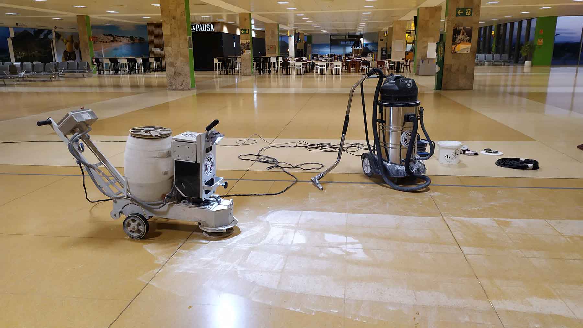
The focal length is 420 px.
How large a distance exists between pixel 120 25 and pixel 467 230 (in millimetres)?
32280

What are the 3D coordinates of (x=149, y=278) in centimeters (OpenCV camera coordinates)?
(-80, 64, 233)

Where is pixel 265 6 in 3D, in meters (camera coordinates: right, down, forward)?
(-1.14, -6.79, 17.88)

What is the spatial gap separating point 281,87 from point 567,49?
22.9 m

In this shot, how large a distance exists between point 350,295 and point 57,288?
156cm

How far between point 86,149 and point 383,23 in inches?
1121

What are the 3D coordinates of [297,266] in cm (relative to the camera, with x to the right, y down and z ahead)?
(4, 61, 245)

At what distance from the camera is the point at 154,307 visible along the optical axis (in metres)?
2.07

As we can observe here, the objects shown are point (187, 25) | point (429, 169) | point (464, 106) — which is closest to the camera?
point (429, 169)

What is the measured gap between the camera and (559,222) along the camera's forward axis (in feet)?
9.86

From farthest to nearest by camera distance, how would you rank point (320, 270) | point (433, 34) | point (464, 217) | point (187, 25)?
1. point (433, 34)
2. point (187, 25)
3. point (464, 217)
4. point (320, 270)

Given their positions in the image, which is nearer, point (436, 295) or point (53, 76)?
point (436, 295)

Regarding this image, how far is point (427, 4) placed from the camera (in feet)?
57.3

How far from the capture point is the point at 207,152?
9.02 ft

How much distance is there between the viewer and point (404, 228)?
2.95 m

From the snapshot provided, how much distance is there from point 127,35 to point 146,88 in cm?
2023

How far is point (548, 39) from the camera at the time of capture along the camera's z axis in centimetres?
2627

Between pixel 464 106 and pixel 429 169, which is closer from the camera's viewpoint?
pixel 429 169

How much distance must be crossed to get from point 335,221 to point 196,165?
3.63 feet

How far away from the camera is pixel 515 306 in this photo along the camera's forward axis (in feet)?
6.68

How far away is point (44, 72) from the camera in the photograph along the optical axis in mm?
19500

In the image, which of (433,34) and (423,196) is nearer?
(423,196)

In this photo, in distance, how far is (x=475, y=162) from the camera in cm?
461
